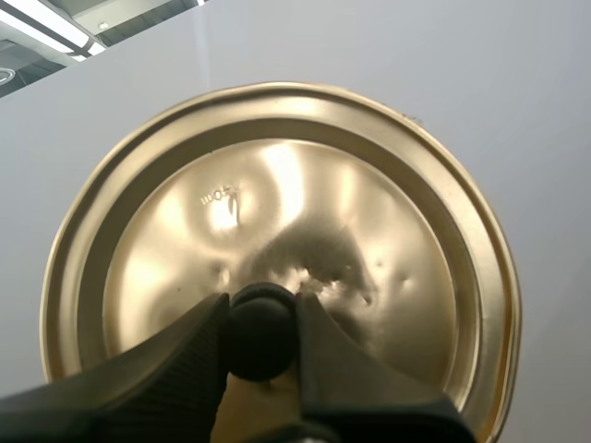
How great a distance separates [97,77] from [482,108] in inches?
17.87

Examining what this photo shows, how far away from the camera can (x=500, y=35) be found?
0.397m

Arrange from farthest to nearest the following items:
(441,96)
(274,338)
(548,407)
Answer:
(548,407) → (441,96) → (274,338)

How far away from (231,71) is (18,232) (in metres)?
0.316

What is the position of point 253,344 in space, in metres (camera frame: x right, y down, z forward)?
(-0.015, 0.039, 0.113)

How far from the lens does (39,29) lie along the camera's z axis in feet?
1.956

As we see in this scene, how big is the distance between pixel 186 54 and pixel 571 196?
0.487 metres

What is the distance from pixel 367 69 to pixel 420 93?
0.226ft

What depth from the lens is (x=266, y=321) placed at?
113 millimetres

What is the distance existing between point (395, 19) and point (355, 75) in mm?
83

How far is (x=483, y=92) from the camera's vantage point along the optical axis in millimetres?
384

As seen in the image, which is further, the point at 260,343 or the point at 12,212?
the point at 12,212

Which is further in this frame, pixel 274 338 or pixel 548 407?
pixel 548 407

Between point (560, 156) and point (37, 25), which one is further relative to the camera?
point (37, 25)

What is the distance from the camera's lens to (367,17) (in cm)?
42.7

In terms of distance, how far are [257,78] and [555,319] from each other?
1.558 feet

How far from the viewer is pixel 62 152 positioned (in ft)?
1.412

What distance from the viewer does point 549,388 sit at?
46.8cm

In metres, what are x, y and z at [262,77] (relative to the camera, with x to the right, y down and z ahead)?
(-0.047, -0.172, 0.432)

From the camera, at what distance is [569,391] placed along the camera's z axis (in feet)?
1.552

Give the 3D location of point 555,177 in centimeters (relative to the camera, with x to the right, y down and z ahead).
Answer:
(28.7, -4.9, 40.3)

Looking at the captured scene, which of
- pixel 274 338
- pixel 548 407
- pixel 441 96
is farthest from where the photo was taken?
pixel 548 407

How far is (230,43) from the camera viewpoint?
439 millimetres
